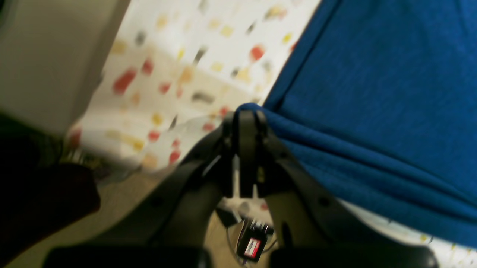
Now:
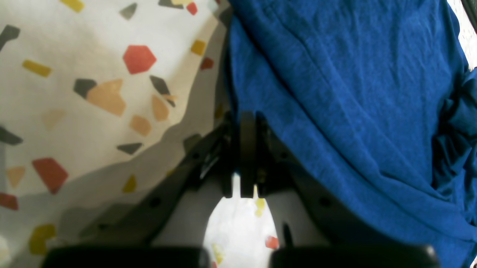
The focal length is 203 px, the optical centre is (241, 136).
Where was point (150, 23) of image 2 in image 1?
[260, 34]
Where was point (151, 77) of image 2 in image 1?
[263, 64]
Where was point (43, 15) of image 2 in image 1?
[217, 44]
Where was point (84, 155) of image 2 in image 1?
[237, 107]
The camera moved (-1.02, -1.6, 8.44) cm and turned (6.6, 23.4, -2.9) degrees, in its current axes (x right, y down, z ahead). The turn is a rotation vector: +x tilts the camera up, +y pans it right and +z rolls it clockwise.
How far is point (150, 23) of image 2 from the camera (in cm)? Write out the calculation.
In image 1: (260, 34)
Lens distortion: small
Corrected for the turn = (260, 34) rotated by (-6.6, -23.4, 2.9) degrees = (181, 58)
Shift in y = 58 - 23 = 35 px
Pixels from centre = 58 - 136 = -78 px
Depth = (focal length · move down - pixels from centre · move ahead) / shift = (203 · (-1.6) - (-78) · 8.44) / 35 = (-324.8 - (-658.32)) / 35 = 333.52 / 35 = 9.5 cm
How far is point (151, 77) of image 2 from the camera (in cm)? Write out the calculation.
In image 1: (263, 64)
Lens distortion: small
Corrected for the turn = (263, 64) rotated by (-6.6, -23.4, 2.9) degrees = (182, 87)
Shift in x = 182 - 151 = 31 px
Pixels from centre = 182 - 241 = -59 px
Depth = (focal length · move right - pixels from centre · move ahead) / shift = (203 · (-1.02) - (-59) · 8.44) / 31 = (-207.06 - (-497.96)) / 31 = 290.9 / 31 = 9.4 cm
